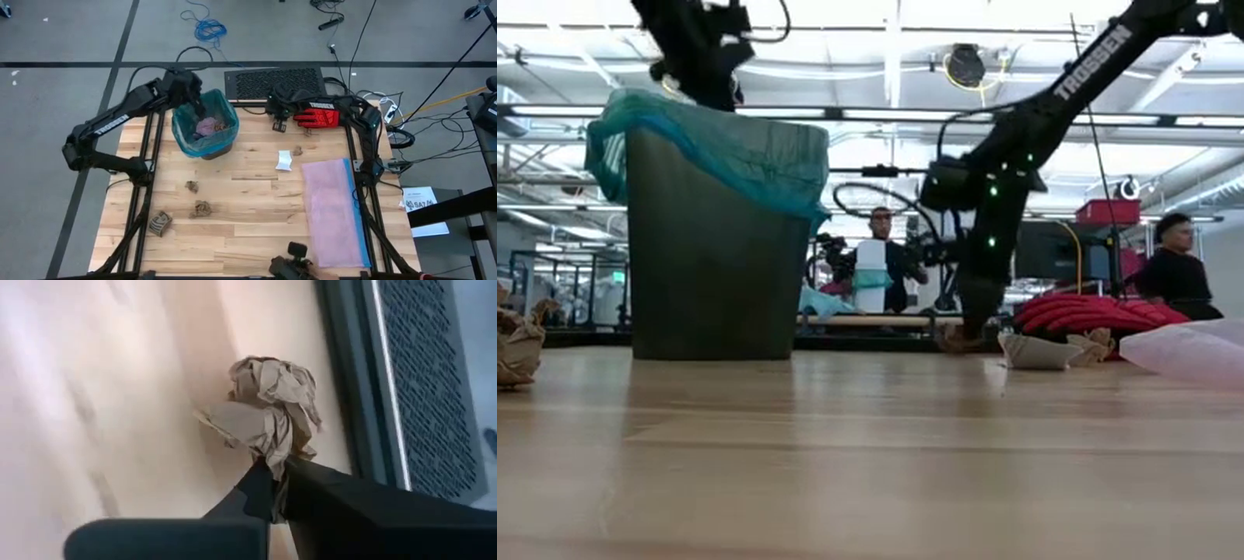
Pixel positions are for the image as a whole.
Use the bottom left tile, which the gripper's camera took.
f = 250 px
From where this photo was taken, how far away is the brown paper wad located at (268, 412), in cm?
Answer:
about 9.7 cm
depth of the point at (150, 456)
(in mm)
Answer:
about 117 mm
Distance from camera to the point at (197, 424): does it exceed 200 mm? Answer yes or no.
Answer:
no
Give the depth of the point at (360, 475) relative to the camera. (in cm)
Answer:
about 15.1 cm
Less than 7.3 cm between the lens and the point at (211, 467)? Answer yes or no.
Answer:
no
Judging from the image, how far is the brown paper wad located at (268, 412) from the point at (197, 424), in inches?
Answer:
about 1.6 in
